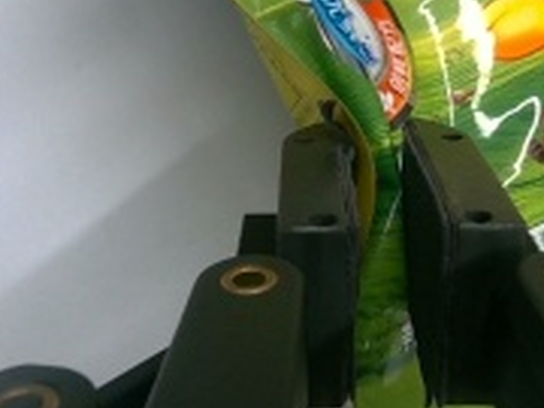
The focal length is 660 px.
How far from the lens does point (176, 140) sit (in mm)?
134

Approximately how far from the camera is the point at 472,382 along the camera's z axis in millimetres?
84

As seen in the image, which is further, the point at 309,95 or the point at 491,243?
the point at 309,95

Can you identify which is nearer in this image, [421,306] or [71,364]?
[421,306]

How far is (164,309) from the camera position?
0.125 metres

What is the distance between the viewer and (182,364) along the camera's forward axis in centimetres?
6.3

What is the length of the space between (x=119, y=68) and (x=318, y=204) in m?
0.068

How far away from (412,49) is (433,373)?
54 mm

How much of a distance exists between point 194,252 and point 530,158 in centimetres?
6.5

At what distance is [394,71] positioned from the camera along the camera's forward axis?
10.8 centimetres

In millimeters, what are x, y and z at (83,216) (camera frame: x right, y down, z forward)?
(-35, 2, 127)

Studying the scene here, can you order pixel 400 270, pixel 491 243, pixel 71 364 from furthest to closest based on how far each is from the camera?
pixel 71 364 → pixel 400 270 → pixel 491 243

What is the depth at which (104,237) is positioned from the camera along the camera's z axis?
126 millimetres

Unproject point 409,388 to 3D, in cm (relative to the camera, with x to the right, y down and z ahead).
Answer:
(2.1, 2.8, 9.7)

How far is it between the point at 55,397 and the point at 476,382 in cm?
5.1

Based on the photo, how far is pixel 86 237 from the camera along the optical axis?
12.6 centimetres

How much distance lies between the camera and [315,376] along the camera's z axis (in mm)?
83

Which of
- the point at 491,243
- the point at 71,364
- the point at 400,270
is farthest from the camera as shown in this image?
the point at 71,364

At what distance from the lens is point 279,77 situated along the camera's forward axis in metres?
0.124

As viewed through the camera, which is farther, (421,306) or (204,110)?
(204,110)

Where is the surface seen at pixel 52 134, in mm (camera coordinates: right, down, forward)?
(-42, -13, 130)

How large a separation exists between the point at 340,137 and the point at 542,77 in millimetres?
47
